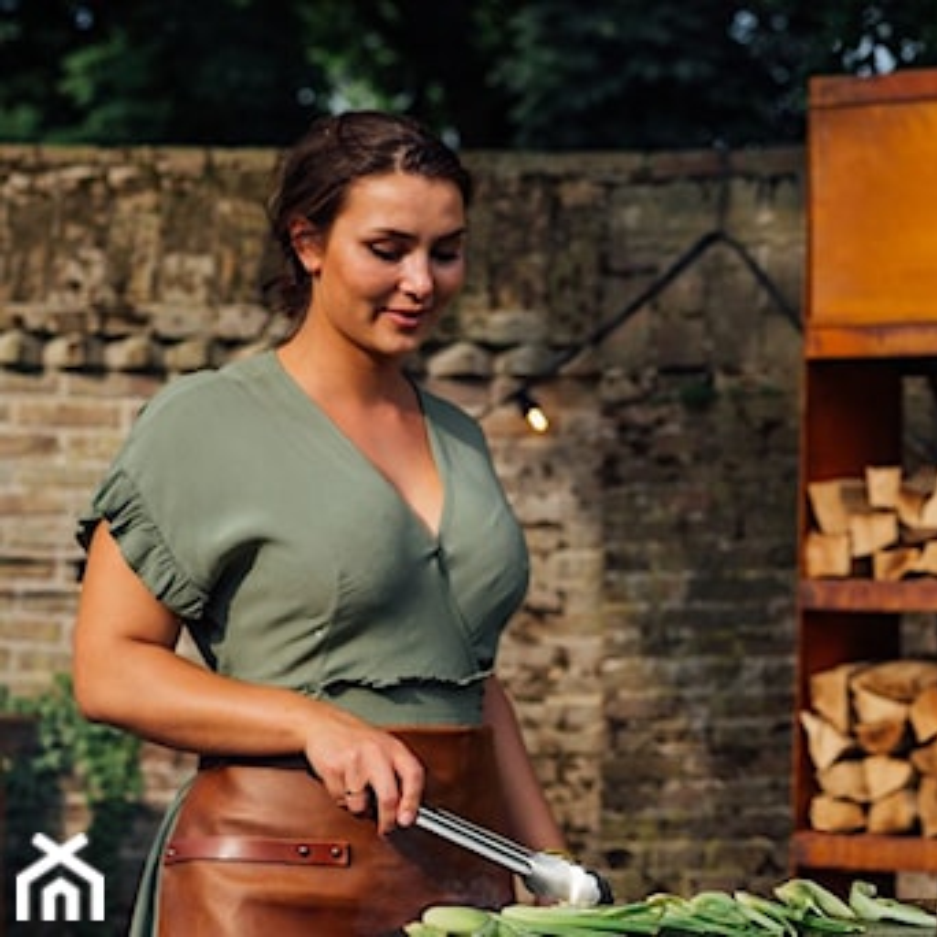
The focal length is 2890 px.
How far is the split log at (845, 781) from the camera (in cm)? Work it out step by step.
Edge pixels: (817, 781), (865, 781)
Physical size ≈ 10.3 cm
Size in pixels = 865 − 817 = 48 px
Distance from the camera = focal length × physical size ÷ size in pixels = 2890 × 10.3 ÷ 48 = 620.1 cm
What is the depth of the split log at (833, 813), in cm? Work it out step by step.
Edge pixels: (809, 811), (865, 819)
Physical size ≈ 12.3 cm
Size in pixels = √((865 − 809)² + (819 − 811)²) = 57 px
Distance from the camera = focal length × physical size ÷ size in pixels = 2890 × 12.3 ÷ 57 = 623.6 cm
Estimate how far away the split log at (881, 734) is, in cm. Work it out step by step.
Edge pixels: (856, 736), (907, 736)
Physical size ≈ 11.1 cm
Size in pixels = 907 − 856 = 51 px
Distance from the camera = focal length × physical size ÷ size in pixels = 2890 × 11.1 ÷ 51 = 629.0 cm
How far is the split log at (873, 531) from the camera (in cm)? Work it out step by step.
Edge pixels: (849, 532), (899, 532)
Physical size ≈ 10.9 cm
Size in pixels = 899 − 849 = 50 px
Distance from the camera = focal length × physical size ÷ size in pixels = 2890 × 10.9 ÷ 50 = 630.0 cm
